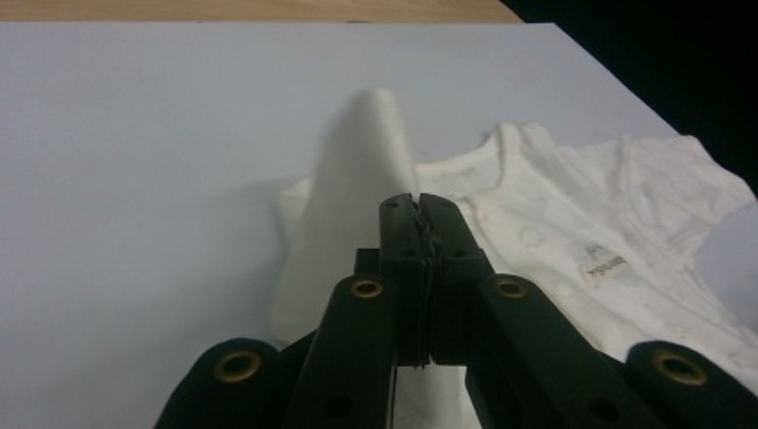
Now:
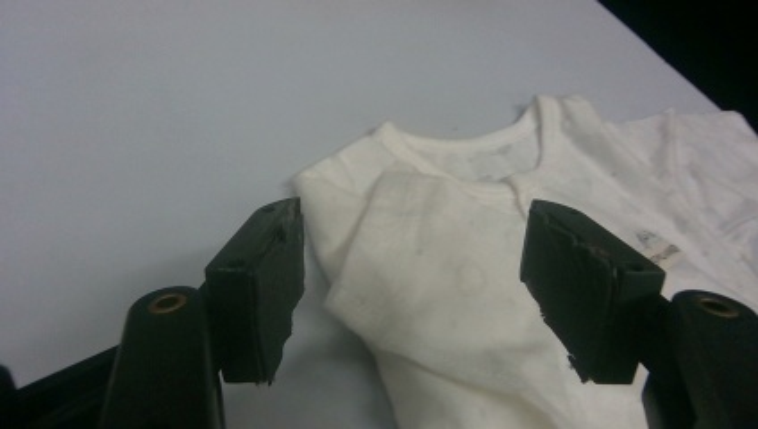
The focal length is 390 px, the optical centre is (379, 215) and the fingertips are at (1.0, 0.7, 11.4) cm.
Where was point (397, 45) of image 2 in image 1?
[376, 78]
